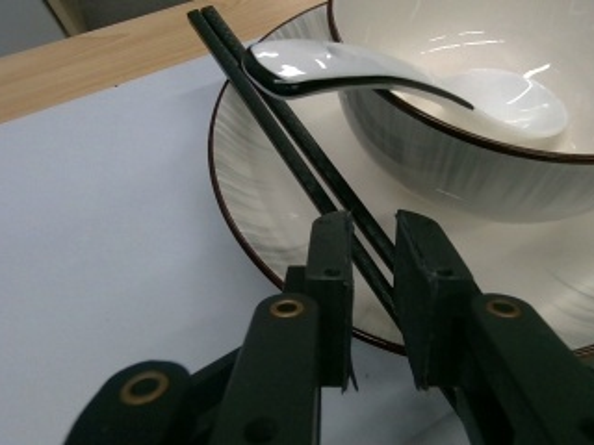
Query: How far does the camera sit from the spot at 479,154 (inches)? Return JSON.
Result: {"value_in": 3.5}
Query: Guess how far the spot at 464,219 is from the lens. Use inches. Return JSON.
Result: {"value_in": 5.8}
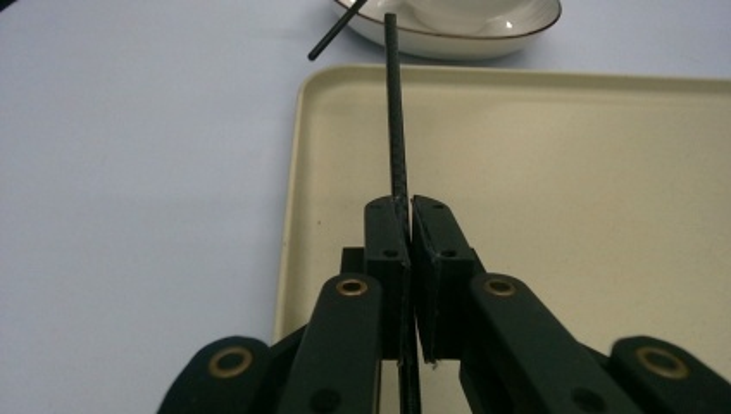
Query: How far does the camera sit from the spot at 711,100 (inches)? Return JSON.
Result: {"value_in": 10.0}
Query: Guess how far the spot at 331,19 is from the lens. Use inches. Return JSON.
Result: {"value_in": 11.8}
